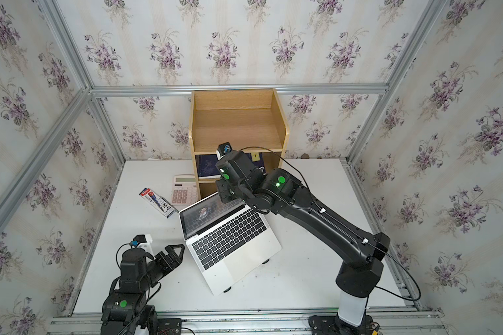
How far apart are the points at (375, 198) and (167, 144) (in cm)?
101.6
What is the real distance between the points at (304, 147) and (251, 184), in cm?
83.1
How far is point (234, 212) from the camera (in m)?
0.892
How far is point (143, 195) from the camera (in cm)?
107.0
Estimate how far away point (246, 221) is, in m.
0.895
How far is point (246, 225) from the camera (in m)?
0.893
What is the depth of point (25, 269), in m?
0.685
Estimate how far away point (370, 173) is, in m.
1.156
